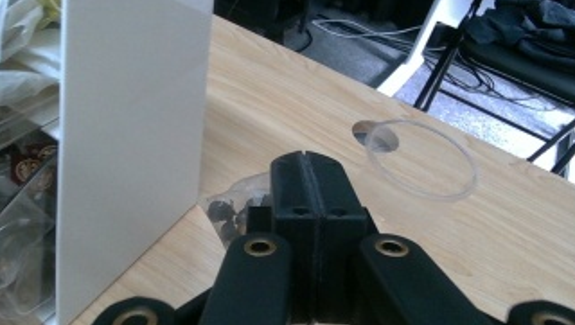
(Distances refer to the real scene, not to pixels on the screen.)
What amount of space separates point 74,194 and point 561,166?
51.53 inches

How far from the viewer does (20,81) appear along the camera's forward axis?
0.130 metres

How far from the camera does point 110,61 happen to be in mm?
150

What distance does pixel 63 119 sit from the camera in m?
0.143

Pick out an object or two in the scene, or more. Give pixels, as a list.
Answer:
- clear ring (423, 158)

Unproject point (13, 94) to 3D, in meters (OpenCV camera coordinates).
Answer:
(-0.096, -0.024, 0.130)

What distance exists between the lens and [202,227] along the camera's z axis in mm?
284

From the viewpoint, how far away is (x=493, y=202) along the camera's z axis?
0.373 metres

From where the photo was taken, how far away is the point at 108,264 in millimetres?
223

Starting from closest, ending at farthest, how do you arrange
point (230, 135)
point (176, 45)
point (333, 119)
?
point (176, 45), point (230, 135), point (333, 119)

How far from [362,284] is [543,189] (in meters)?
0.409

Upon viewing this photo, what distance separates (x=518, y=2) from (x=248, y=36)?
93.8cm

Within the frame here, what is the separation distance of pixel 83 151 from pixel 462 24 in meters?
1.186

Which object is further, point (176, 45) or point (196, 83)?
point (196, 83)

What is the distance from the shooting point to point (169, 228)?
0.908ft

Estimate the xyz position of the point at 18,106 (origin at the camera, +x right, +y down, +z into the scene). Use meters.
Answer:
(-0.098, -0.020, 0.135)

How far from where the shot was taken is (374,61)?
1.868 meters

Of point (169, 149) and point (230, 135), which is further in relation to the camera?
point (230, 135)
